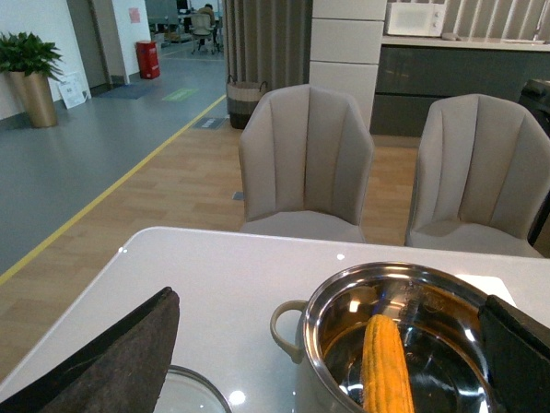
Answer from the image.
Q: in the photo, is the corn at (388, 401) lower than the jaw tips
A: Yes.
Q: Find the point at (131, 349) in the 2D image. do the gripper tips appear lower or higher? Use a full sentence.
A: In the 2D image, the gripper tips appear higher than the point at (131, 349).
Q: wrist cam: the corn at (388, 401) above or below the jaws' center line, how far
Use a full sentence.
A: In the eye-in-hand camera, the up/down gap between the gripper's aim and the corn at (388, 401) is 0.246 meters down.
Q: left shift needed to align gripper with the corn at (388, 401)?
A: No
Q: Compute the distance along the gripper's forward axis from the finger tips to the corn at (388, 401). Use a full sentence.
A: To be level with the corn at (388, 401), the gripper must still advance 0.139 meters.
